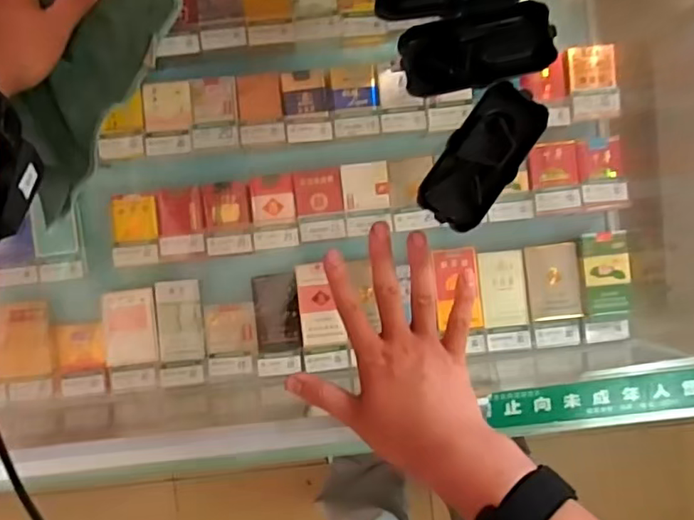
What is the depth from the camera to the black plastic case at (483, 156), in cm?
41.7
